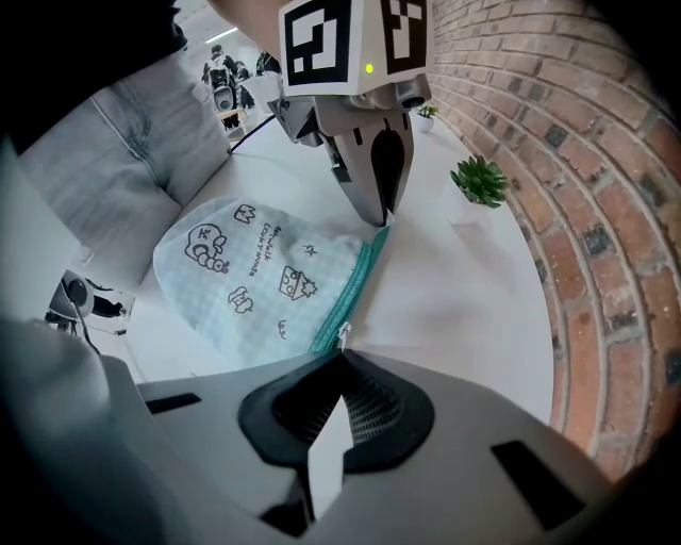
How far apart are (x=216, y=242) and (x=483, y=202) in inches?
10.50

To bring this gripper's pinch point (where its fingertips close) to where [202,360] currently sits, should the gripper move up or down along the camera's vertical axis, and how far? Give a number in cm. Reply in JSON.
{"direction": "down", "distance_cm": 1.9}

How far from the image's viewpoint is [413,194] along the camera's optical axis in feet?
0.676

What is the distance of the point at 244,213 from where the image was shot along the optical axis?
0.346ft

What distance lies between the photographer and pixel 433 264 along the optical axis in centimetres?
15.8

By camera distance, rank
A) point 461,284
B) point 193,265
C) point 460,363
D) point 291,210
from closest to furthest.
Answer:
point 193,265 → point 460,363 → point 461,284 → point 291,210

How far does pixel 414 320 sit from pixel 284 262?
4.69 inches

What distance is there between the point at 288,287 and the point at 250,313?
0.033 m

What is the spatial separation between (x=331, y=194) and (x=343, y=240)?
0.095 metres

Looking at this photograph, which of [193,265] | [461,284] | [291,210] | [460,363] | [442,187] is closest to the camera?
[193,265]

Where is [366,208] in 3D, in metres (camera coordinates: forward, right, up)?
(0.149, 0.024, 0.063)

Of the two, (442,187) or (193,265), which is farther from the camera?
(442,187)

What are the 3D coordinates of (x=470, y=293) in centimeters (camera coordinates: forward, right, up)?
(14.5, 13.8, -2.2)

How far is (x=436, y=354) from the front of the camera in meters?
0.119

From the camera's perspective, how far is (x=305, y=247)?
0.126 metres

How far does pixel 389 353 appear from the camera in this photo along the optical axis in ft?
0.395

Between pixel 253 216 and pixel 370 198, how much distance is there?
101mm

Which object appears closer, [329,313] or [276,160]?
[329,313]

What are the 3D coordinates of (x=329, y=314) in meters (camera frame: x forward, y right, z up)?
(0.123, -0.010, -0.033)

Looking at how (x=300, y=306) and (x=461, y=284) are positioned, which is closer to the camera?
(x=300, y=306)

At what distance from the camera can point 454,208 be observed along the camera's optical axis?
166mm

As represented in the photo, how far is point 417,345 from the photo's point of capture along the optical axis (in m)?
0.123

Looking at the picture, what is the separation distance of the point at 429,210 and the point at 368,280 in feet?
0.457

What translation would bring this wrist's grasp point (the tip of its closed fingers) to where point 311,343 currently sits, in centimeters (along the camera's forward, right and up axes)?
(1.0, -1.7, -0.2)

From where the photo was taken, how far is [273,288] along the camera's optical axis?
0.357 feet

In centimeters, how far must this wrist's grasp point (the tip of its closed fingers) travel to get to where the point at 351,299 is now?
3.9

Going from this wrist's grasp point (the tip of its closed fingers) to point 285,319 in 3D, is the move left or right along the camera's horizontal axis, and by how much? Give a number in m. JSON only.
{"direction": "left", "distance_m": 0.032}
